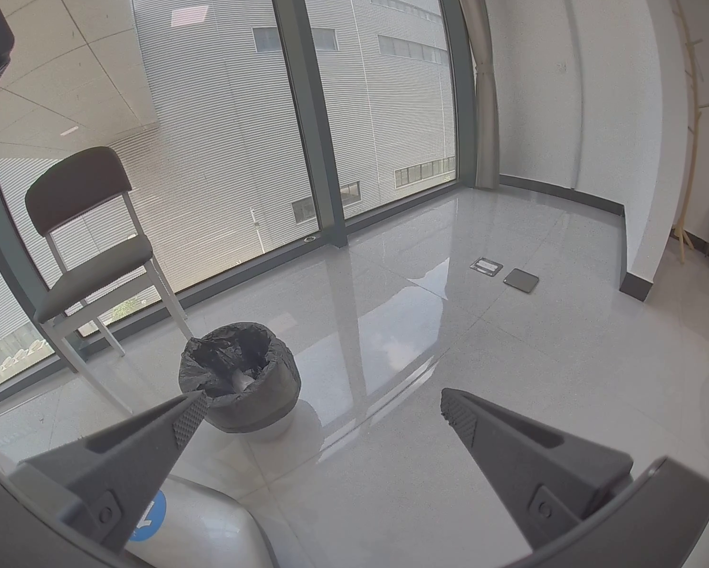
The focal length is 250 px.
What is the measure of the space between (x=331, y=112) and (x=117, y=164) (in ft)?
3.463

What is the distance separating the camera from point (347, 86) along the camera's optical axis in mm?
1124

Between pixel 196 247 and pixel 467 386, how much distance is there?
3.990 ft

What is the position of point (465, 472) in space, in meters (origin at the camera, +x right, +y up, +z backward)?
(0.256, -0.412, -0.446)

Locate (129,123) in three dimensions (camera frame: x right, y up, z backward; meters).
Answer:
(-0.879, 0.641, -0.606)

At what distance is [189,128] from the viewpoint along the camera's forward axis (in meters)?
0.775

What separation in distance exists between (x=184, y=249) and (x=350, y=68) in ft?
4.348

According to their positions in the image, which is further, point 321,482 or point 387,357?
point 387,357

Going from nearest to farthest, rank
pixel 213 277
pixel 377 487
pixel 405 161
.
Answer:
pixel 377 487 < pixel 213 277 < pixel 405 161

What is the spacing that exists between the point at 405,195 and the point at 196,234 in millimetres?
1445

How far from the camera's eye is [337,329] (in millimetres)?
836

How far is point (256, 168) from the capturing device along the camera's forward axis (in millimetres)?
1043

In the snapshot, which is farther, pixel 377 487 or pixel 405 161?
pixel 405 161

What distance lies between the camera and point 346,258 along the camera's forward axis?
122.4 cm

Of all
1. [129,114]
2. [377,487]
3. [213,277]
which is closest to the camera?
[377,487]

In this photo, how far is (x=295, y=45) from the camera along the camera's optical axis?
77.7cm

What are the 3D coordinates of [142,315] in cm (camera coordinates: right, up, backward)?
(-96.4, -15.7, -86.9)

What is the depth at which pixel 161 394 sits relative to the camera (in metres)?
0.616

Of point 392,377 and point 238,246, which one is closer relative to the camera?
point 392,377

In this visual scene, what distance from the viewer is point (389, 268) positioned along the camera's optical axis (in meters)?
1.109

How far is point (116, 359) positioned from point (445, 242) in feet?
5.416

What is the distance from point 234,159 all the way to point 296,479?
1212 mm

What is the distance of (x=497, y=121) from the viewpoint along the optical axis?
5.459 feet
